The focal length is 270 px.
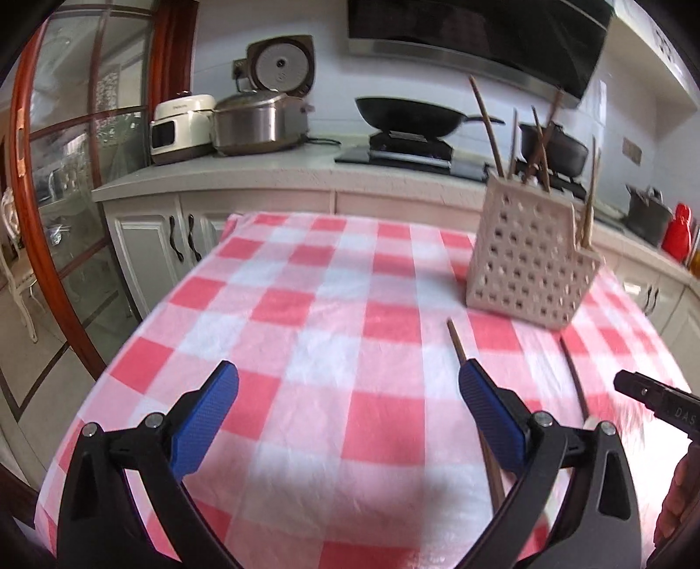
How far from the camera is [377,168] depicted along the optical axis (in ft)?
1.540

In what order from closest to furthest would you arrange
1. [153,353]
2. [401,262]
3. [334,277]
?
1. [153,353]
2. [334,277]
3. [401,262]

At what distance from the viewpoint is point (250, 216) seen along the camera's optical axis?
492 millimetres

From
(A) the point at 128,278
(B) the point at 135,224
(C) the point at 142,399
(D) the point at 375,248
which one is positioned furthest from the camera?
(A) the point at 128,278

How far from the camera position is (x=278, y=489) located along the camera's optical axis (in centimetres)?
12.9

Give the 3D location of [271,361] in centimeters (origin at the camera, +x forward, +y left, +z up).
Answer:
(21.5, 6.5, -6.2)

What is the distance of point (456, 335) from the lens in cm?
24.6

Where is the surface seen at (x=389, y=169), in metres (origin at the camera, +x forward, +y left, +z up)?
(0.476, -0.077, 0.226)

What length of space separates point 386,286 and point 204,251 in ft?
1.639

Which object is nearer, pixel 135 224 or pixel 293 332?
pixel 293 332

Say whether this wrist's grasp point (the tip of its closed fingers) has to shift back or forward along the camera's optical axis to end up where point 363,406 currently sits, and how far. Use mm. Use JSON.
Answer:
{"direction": "forward", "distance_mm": 55}

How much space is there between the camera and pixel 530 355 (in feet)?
0.742

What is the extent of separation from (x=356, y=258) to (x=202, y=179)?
382 millimetres

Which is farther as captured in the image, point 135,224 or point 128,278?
point 128,278

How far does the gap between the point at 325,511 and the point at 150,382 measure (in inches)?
6.95

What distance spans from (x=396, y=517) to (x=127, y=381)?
0.241 metres

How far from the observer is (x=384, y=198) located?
1.536 feet

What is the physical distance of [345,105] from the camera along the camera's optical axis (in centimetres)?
84.5

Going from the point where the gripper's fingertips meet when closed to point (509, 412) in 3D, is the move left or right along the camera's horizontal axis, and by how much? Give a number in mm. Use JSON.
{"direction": "right", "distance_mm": 53}

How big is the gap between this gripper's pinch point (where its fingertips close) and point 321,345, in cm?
10.8

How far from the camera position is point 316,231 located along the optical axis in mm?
439

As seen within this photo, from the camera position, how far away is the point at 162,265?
64.4cm

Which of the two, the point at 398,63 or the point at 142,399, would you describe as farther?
the point at 398,63

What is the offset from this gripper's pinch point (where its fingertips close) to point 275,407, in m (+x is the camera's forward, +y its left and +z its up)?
(0.049, 0.054, -0.052)

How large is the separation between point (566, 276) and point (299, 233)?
38.5 cm

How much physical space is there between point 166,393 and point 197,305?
0.380 feet

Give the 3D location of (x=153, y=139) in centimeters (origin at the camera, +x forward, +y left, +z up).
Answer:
(60.9, 63.8, 48.5)
